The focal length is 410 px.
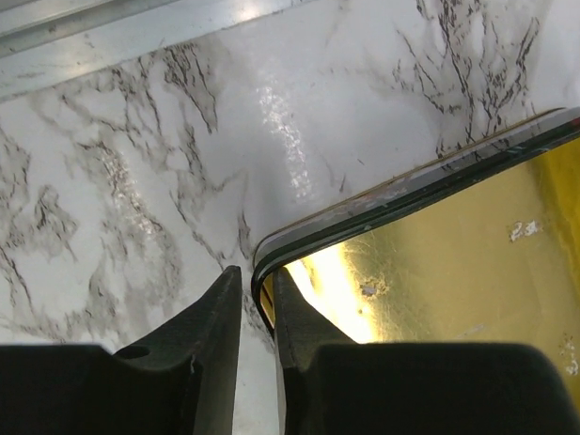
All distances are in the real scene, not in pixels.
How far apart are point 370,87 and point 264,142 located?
0.054 metres

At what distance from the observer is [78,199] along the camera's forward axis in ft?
0.604

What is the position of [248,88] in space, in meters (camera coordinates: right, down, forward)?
(-0.019, -0.058, 0.183)

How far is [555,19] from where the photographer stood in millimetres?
190

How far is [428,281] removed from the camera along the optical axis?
0.195m

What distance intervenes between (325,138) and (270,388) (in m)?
0.127

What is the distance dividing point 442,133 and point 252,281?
4.42 inches

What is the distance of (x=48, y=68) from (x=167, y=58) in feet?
0.179

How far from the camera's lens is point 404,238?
7.55 inches

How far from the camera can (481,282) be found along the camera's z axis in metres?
0.197

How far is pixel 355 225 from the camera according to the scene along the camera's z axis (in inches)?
6.95

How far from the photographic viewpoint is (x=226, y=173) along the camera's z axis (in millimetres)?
188

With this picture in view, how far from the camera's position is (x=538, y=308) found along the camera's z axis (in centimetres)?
20.1

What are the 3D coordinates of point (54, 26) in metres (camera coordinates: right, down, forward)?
(-0.108, -0.088, 0.183)

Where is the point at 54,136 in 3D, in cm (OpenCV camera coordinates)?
(-10.6, -3.6, 17.9)

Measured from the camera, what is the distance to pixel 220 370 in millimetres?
85

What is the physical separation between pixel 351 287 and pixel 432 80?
10.3cm
